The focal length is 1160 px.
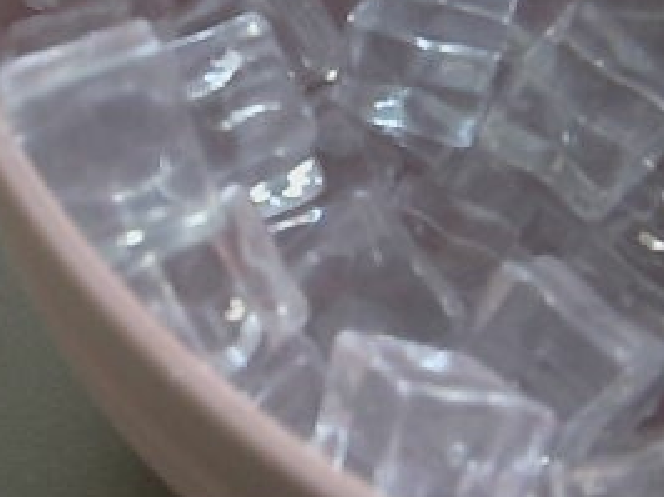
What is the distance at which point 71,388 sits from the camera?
0.705 ft

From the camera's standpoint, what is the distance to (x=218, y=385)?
3.87 inches

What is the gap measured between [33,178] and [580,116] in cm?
11.8

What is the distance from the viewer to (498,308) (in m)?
0.18

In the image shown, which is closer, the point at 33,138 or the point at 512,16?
the point at 33,138

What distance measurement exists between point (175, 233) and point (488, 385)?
4.5cm

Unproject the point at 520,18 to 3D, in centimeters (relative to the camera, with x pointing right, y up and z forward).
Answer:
(3.3, 4.1, 21.0)

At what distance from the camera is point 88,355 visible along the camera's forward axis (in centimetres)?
12.0

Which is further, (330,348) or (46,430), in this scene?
(46,430)

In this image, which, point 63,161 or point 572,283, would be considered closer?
point 63,161

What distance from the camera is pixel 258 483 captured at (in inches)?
4.13

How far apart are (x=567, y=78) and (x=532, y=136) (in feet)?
0.04

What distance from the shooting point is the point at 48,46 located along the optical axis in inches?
6.42

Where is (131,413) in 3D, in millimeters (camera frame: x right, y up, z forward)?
(-21, -18, 122)

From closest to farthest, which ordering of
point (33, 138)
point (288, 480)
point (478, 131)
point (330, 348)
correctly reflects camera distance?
point (288, 480), point (33, 138), point (330, 348), point (478, 131)

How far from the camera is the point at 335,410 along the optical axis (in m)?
0.15

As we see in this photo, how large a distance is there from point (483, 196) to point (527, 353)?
3.1 cm

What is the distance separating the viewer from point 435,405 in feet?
0.50

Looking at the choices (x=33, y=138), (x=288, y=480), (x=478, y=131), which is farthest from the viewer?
(x=478, y=131)

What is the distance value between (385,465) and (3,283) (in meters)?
0.10

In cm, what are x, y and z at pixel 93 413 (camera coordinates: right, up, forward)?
(-4.4, -3.1, 21.3)

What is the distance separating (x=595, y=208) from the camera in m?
0.20
